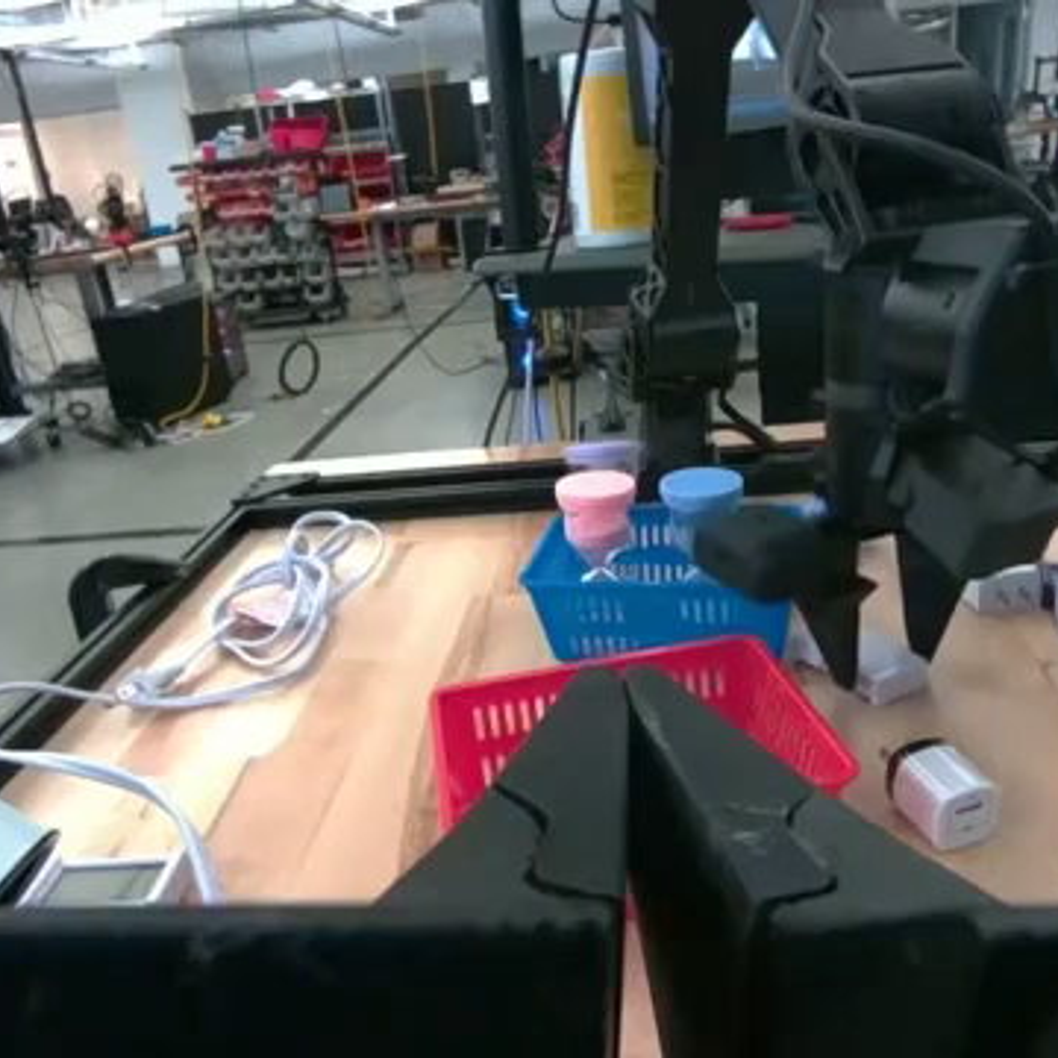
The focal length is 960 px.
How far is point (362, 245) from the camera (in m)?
5.166
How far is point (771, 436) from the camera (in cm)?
78.4
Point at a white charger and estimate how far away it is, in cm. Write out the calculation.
Pixel: (938, 792)
Endpoints: (911, 822), (969, 764)
Size in the image = √((969 − 911)² + (822 − 764)²) = 82 px
Real size ≈ 3.3 cm
Depth = focal length × real size / size in the image = 960 × 3.3 / 82 = 38.6 cm
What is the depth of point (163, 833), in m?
0.439
